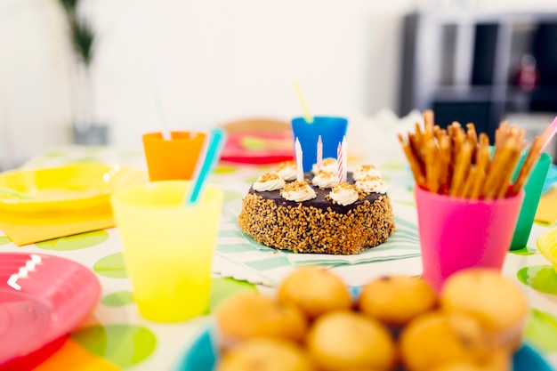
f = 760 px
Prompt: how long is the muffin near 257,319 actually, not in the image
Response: Around 5.6cm long.

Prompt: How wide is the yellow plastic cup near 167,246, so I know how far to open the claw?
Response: It measures about 6.9cm.

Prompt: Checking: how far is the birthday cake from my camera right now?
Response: That's 72.0cm.

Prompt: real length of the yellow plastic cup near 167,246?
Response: It comes to about 10.7cm.

